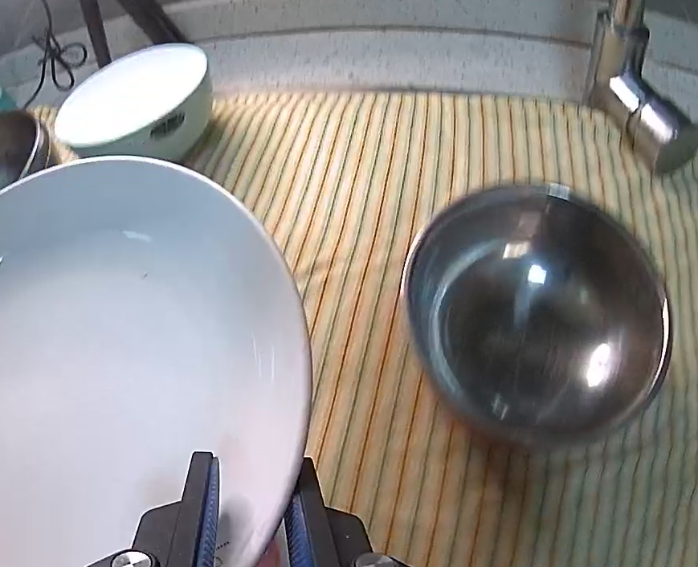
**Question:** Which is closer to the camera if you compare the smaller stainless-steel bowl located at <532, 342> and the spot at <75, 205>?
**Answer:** It's the spot at <75, 205>.

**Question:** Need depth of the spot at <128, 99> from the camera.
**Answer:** 26.6 cm, roughly.

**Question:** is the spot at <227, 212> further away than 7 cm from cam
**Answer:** Yes.

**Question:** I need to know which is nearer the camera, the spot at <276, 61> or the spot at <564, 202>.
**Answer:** That's the spot at <564, 202>.

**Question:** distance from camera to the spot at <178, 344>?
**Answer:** About 13.6 cm from the camera.

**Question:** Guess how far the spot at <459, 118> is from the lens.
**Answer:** It's about 28.4 cm away.

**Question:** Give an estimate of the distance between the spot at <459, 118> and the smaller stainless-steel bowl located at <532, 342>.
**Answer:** Roughly 15.0 cm.

